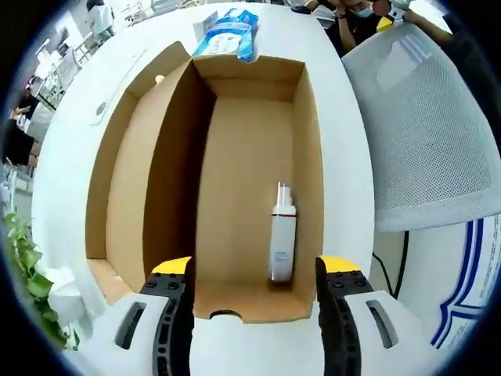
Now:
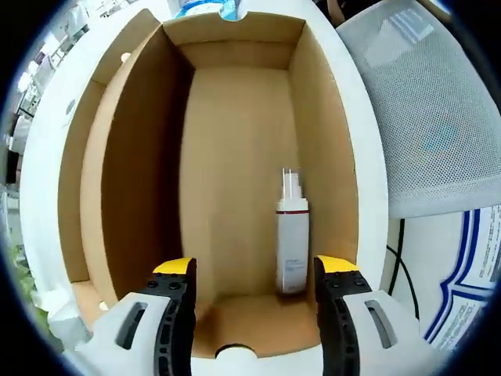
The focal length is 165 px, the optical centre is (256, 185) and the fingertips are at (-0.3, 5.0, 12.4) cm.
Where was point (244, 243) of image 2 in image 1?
[245, 237]
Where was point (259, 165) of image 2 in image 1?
[261, 178]
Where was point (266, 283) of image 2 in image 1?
[259, 273]
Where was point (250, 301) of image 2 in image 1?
[244, 284]
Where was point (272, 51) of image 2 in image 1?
[278, 86]
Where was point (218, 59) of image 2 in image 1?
[235, 90]
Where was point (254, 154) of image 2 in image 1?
[258, 170]
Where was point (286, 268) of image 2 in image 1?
[275, 259]
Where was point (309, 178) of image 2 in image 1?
[298, 191]
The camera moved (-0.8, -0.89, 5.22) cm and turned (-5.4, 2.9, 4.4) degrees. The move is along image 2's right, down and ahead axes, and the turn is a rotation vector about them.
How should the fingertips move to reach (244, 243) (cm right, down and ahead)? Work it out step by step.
Match in image 1: (245, 237)
Lens distortion: small
Without the rotation = (245, 237) rotated by (5.4, -2.9, -4.4) degrees = (240, 222)
Shift in y = 222 − 243 = -21 px
Pixels from centre = 222 − 185 = 37 px
Depth = (focal length × move down − pixels from centre × move ahead) / shift = (165 × (-0.89) − 37 × 5.22) / (-21) = (-146.85 − 193.14) / (-21) = -339.99 / (-21) = 16.2 cm
Right of the camera ≈ -1.2 cm
Down from the camera ≈ 5.9 cm
Offset = (right, down, depth) − fingertips = (-1.2, 5.9, 16.2) − (-0.3, 5.0, 12.4) = (-0.9, 0.9, 3.8) cm
Between the fingers? no
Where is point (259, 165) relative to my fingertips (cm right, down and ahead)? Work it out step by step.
Match in image 1: (261, 178)
Lens distortion: small
Without the rotation = (261, 178) rotated by (5.4, -2.9, -4.4) degrees = (251, 162)
Shift in x = 251 − 259 = -8 px, too small to triangulate
Depth by eye ≈ 16.8 cm
Right of the camera = (x − centre x) × depth / focal length = (259 − 256) × 16.8 / 165 = 0.3 cm
Down from the camera = (y − centre y) × depth / focal length = (165 − 185) × 16.8 / 165 = -2.0 cm
Offset = (right, down, depth) − fingertips = (0.3, -2.0, 16.8) − (-0.3, 5.0, 12.4) = (0.6, -7.0, 4.4) cm
Between the fingers? no
